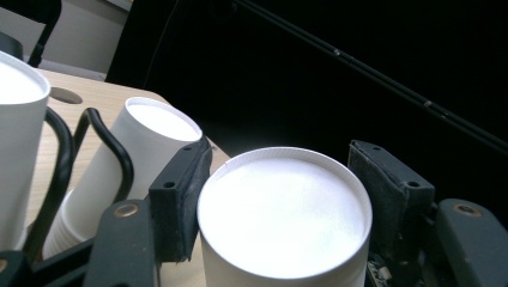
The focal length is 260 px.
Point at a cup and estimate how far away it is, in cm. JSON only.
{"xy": [284, 209], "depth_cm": 8.2}
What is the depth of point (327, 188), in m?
0.09
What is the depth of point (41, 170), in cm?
26.5
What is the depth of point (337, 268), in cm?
6.4
